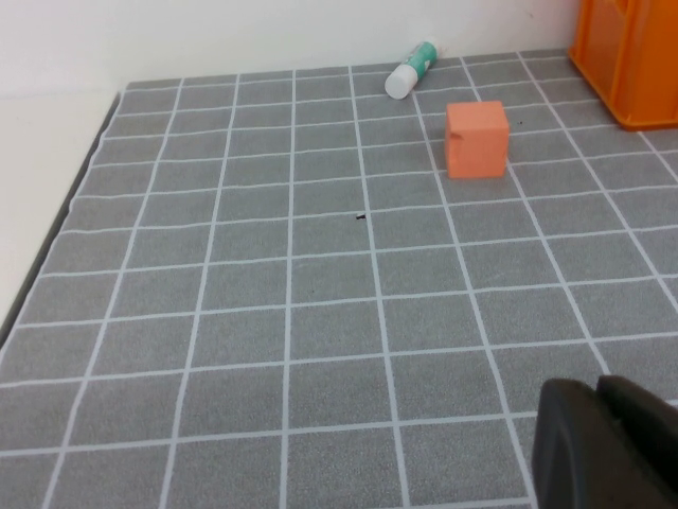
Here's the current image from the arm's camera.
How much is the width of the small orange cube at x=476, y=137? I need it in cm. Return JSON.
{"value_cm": 3.9}
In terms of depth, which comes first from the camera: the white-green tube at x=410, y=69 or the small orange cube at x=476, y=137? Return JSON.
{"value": "small orange cube"}
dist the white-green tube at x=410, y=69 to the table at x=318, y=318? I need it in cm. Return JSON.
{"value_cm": 28.1}
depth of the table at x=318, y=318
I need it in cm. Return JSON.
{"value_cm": 34.0}
